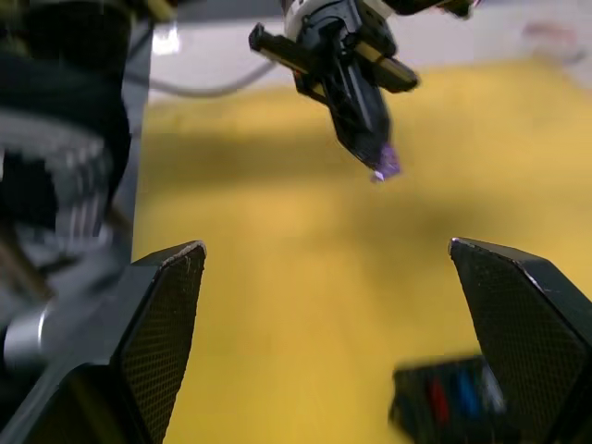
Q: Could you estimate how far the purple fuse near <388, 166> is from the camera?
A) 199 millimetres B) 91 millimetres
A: A
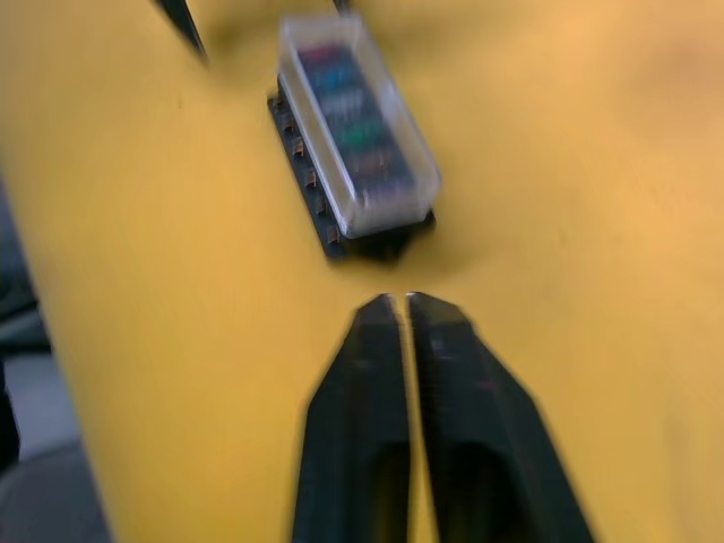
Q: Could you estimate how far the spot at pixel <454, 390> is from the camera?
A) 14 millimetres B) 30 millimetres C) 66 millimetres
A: C
